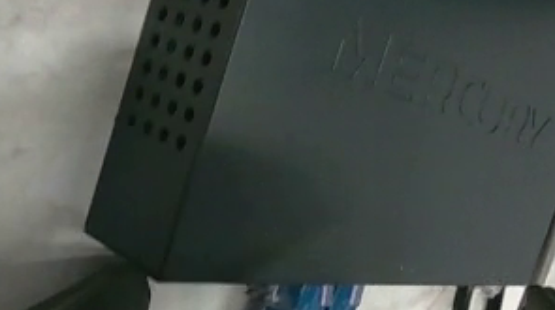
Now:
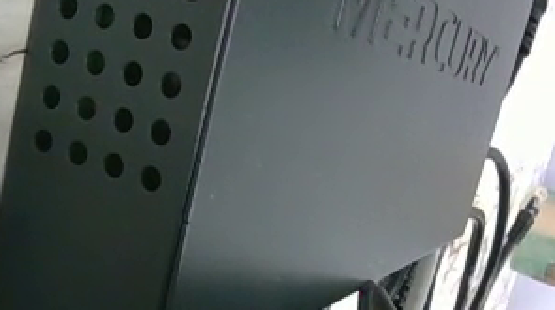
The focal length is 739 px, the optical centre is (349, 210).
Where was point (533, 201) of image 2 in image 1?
out of view
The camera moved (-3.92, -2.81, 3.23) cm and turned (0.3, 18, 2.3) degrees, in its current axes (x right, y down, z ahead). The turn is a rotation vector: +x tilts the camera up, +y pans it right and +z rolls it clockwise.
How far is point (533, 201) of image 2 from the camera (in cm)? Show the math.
Same point in image 1: out of view, so can't triangulate
Estimated depth ≈ 49.8 cm
